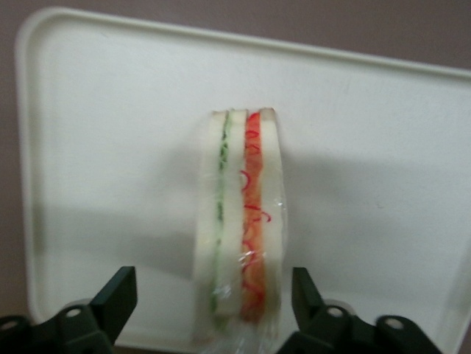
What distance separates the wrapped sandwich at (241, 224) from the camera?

14.8 cm

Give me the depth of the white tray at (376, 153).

21.8 cm

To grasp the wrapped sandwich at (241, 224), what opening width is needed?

4.5 cm

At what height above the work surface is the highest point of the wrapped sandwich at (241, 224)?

9.8 cm

